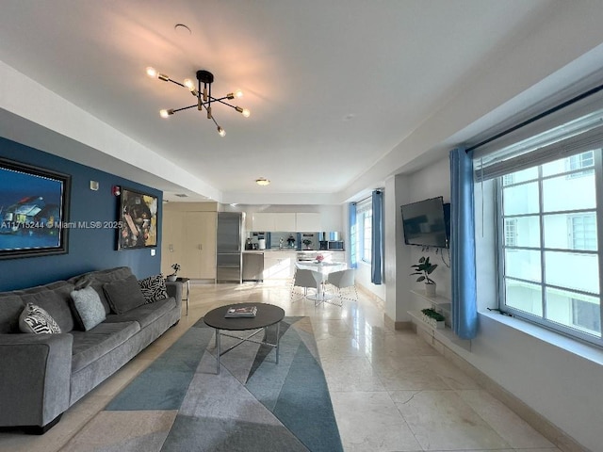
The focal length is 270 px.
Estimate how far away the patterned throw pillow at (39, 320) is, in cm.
214.6
